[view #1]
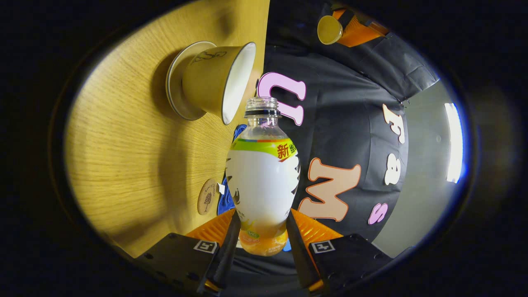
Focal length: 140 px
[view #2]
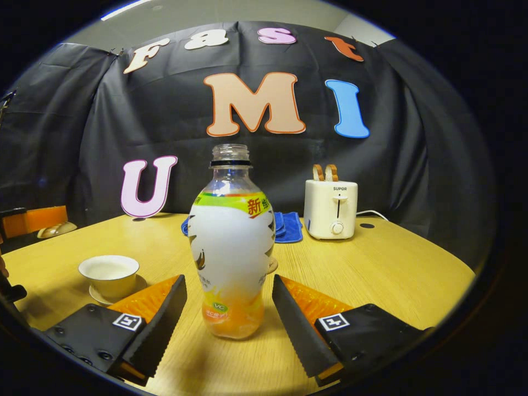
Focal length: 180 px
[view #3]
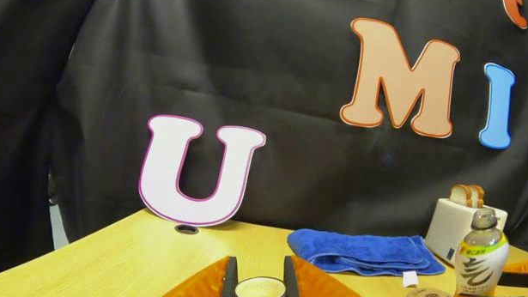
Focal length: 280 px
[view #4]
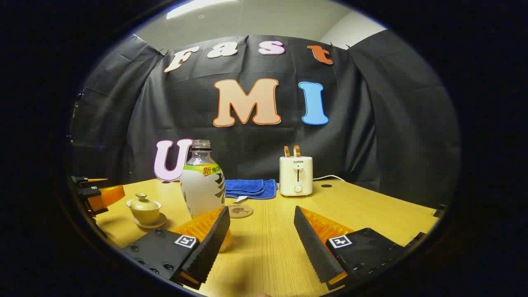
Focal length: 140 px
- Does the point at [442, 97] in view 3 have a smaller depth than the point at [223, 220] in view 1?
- no
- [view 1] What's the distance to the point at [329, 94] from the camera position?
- ~60.2 cm
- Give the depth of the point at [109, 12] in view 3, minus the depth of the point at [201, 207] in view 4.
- 38.1 cm
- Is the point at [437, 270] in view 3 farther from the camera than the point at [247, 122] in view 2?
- no
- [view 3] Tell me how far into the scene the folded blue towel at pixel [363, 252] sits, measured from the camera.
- ~49.3 cm
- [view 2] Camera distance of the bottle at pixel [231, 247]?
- ~9.5 cm
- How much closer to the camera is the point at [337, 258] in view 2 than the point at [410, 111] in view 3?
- 28.9 cm
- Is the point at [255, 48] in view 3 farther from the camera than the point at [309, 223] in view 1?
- yes
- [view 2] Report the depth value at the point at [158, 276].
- ~23.3 cm
